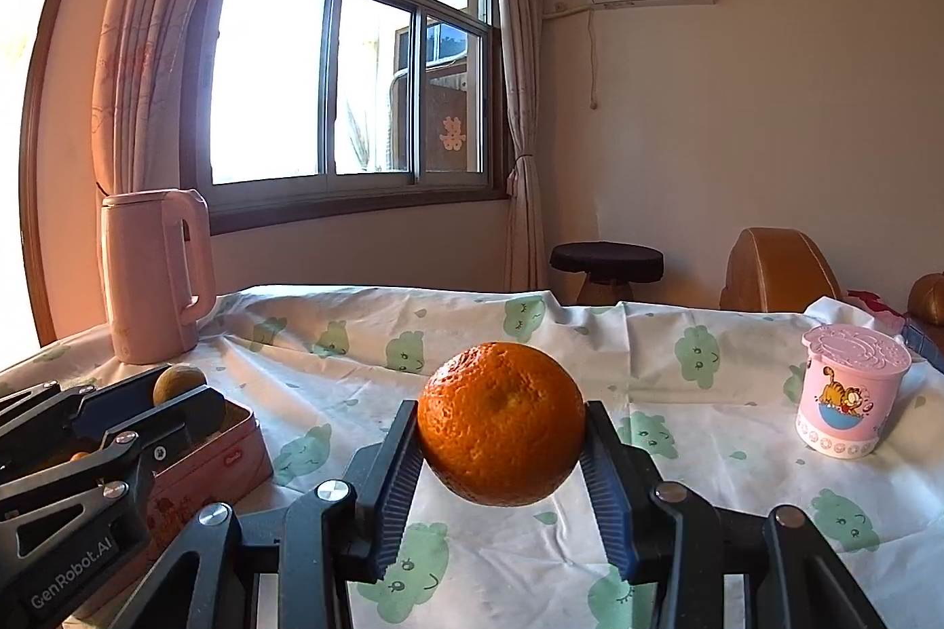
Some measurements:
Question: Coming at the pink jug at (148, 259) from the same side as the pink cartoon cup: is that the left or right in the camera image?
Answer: right

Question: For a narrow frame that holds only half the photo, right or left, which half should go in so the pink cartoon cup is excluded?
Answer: left

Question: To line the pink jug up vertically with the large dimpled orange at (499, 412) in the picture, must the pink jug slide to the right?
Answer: yes

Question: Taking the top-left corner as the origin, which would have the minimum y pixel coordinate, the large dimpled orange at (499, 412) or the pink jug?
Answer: the pink jug

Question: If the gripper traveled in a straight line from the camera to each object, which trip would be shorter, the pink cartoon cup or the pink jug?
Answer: the pink cartoon cup

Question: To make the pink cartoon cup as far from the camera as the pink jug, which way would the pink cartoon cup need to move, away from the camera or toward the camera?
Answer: away from the camera

